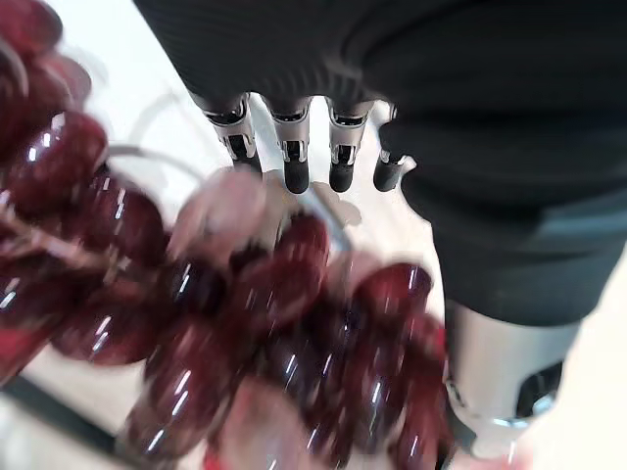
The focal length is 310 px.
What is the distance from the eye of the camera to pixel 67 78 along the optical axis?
11.1cm

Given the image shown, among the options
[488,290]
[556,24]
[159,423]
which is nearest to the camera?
[556,24]

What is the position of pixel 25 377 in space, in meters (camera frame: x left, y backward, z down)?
(0.116, -0.121, 0.049)

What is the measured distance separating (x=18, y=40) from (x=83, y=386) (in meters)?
0.129

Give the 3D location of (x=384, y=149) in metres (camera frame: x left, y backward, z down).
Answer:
(-0.015, -0.069, -0.023)

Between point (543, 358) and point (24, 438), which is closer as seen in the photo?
point (543, 358)

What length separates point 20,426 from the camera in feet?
0.387

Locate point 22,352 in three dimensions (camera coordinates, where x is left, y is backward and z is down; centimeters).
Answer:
(8.0, -8.2, 2.6)

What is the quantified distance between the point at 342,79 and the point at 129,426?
4.38 inches

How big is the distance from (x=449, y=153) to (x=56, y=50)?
137mm

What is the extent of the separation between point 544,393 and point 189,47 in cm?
11.1

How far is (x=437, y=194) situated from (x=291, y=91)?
0.043 m

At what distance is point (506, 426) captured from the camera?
7.5 cm

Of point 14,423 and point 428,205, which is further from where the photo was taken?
point 14,423

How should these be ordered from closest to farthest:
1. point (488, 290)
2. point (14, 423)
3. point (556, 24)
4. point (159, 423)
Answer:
point (556, 24)
point (488, 290)
point (159, 423)
point (14, 423)

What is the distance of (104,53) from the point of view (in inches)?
4.93

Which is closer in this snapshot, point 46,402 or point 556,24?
point 556,24

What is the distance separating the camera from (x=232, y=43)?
64 millimetres

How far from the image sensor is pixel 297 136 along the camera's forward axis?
0.414 ft

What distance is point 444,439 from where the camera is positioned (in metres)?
0.109

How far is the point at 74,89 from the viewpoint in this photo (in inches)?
4.50

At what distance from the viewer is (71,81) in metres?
0.113
